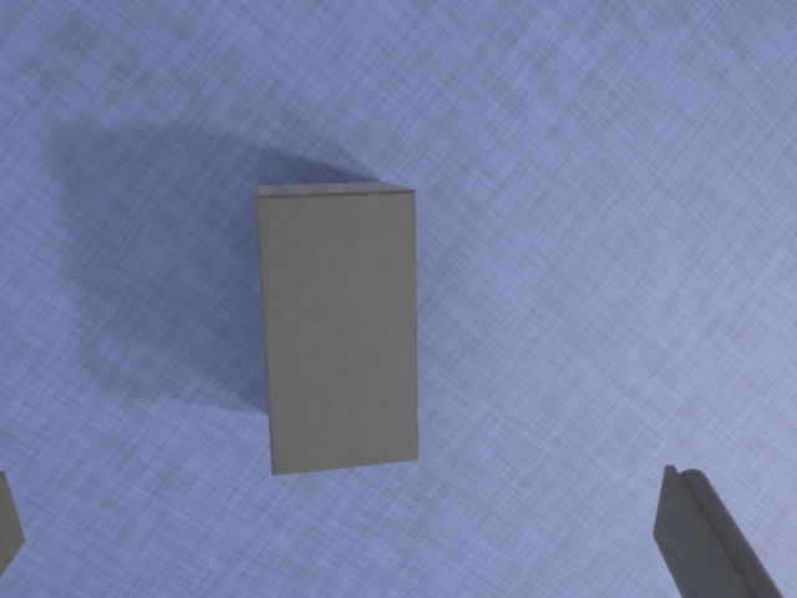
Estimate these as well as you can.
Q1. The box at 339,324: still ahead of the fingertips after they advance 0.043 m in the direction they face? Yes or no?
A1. Yes.

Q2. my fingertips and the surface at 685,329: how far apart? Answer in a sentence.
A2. The gap from the gripper tips to the surface at 685,329 is around 0.171 m.

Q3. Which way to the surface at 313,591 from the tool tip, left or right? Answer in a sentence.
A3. Horizontally, the surface at 313,591 is offset from the gripper to the left.

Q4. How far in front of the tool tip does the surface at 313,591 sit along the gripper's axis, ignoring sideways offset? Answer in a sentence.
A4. Ignoring sideways offset, the surface at 313,591 is ahead of the fingertips along the approach axis by 0.086 m.

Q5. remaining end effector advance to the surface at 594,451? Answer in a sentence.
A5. The remaining forward travel before the fingers are even with the surface at 594,451 is 0.113 m.

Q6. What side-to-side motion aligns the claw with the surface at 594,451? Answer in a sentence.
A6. The side offset from the fingertips to the surface at 594,451 works out to 0.078 m to the right.

